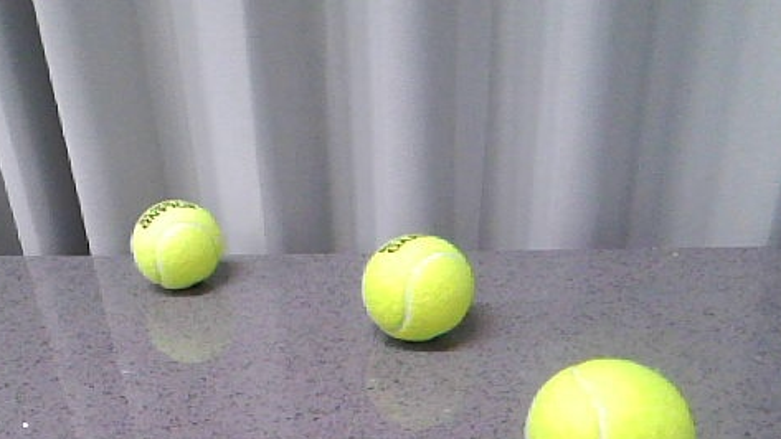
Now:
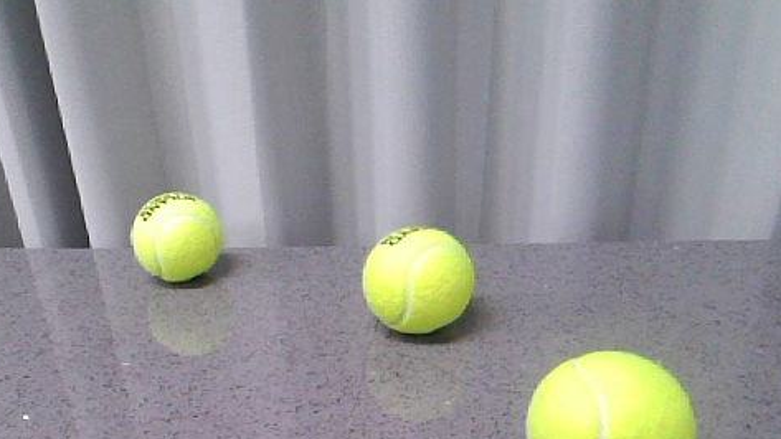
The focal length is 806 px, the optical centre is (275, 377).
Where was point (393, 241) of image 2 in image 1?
[392, 249]
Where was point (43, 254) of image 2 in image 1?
[43, 262]
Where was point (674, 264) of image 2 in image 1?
[673, 271]
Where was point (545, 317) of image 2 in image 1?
[544, 324]
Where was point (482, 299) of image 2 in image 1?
[482, 306]
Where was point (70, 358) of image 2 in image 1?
[69, 366]
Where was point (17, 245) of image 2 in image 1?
[17, 252]
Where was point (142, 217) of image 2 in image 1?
[142, 224]
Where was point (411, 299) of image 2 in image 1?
[410, 306]
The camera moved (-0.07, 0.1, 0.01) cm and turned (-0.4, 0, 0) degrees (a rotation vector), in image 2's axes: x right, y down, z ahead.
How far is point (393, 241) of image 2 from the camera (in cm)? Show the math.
Same point in image 1: (392, 249)
Lens distortion: small
Without the rotation = (392, 249) rotated by (0.4, 0, 0) degrees = (392, 243)
Disparity in y = 243 - 241 = 2 px, too small to triangulate
Depth by eye ≈ 48.1 cm
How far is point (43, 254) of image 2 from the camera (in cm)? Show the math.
Same point in image 1: (43, 262)
Lens distortion: small
Without the rotation = (43, 262) rotated by (0.4, 0, 0) degrees = (43, 256)
Disparity in y = 256 - 254 = 2 px, too small to triangulate
Depth by eye ≈ 70.4 cm
